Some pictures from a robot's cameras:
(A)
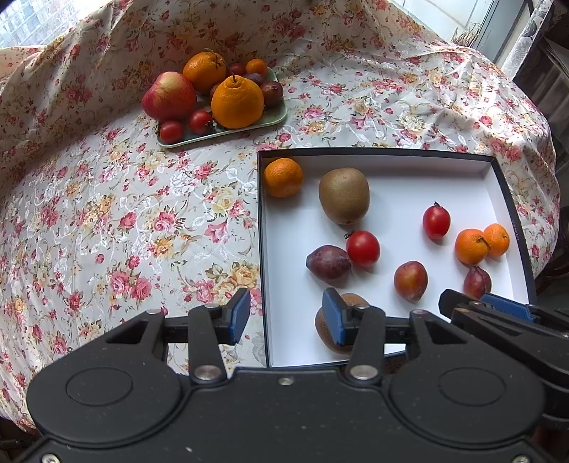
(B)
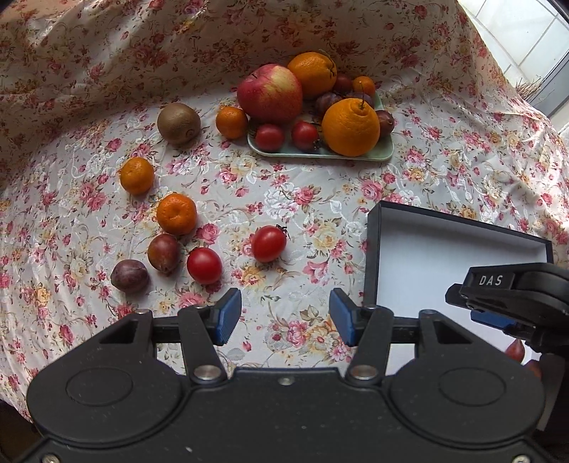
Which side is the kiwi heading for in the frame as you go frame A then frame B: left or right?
Left
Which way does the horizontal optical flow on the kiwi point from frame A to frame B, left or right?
Left
